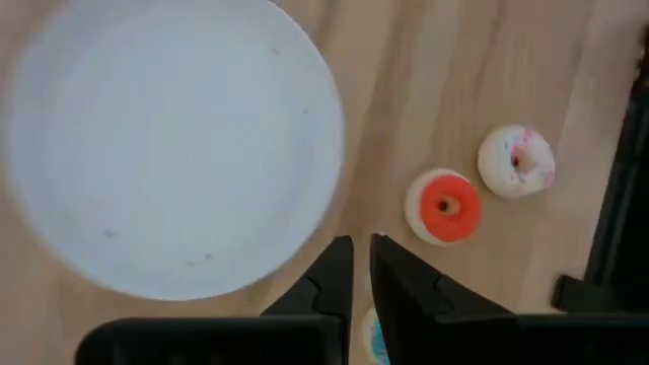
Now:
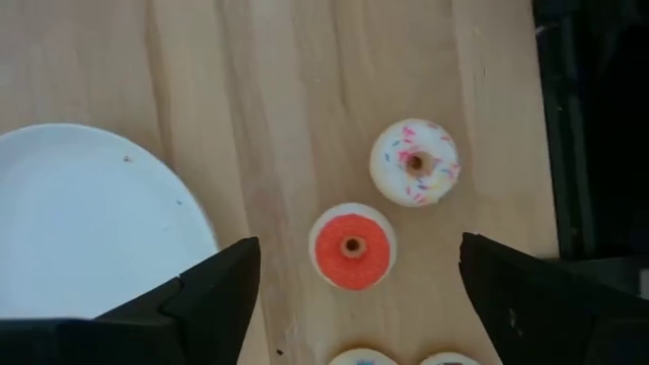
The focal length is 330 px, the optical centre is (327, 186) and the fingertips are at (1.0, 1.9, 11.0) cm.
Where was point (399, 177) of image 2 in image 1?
[507, 165]
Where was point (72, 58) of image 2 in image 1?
out of view
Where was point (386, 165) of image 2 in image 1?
[502, 151]
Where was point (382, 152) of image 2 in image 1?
[502, 140]
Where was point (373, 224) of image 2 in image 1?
[473, 194]
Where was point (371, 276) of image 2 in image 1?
[458, 234]
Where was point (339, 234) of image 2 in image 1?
[445, 191]
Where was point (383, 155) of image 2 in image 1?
[503, 142]
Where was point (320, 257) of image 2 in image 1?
[424, 203]
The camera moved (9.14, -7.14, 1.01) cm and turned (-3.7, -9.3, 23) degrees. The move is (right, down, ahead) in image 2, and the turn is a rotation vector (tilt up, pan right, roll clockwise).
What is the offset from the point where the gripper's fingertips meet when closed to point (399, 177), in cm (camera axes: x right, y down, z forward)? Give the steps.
Same point in image 1: (507, 165)
Lens distortion: small
With the camera's turn undone = (507, 165) rotated by (3.7, 9.3, -23) degrees = (555, 52)
Disparity in x = 555 - 399 = 156 px
Pixels from centre = 555 - 327 = 228 px
Depth = (focal length × move right - pixels from centre × move ahead) / disparity = (330 × 9.14 - 228 × 1.01) / 156 = (3016.2 - 230.28) / 156 = 2785.92 / 156 = 17.9 cm
Right of the camera = (x - centre x) × depth / focal length = (399 - 327) × 17.9 / 330 = 3.9 cm
Down from the camera = (y - centre y) × depth / focal length = (177 - 186) × 17.9 / 330 = -0.5 cm
From the fingertips = (right, down, depth) - fingertips = (3.9, -0.5, 17.9) - (1.0, 1.9, 11.0) = (2.9, -2.4, 6.9) cm
Would closing now pinch that exact spot? no
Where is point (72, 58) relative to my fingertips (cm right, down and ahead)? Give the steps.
Same point in image 1: out of view, so can't triangulate
Estimated depth ≈ 21.3 cm
Right of the camera ≈ -16.7 cm
Down from the camera ≈ -8.4 cm
From the fingertips = (right, down, depth) - fingertips = (-16.7, -8.4, 21.3) - (1.0, 1.9, 11.0) = (-17.7, -10.3, 10.3) cm
Would closing now pinch that exact spot? no
